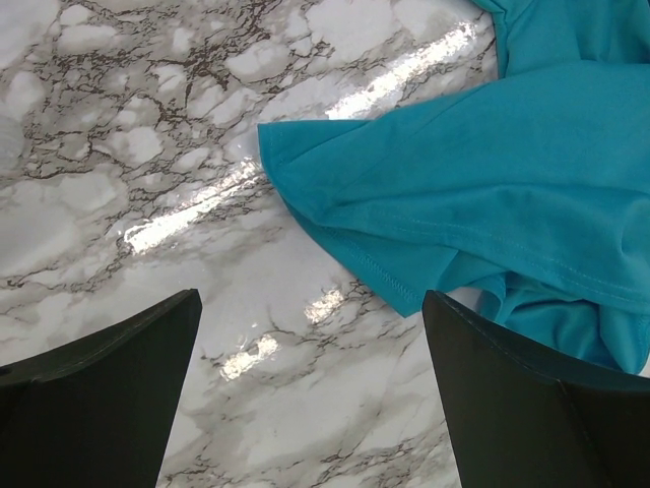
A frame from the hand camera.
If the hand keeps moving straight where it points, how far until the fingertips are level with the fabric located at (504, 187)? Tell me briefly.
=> About 112 millimeters, forward only.
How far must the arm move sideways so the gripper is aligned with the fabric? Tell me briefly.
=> 120 millimeters right, approximately.
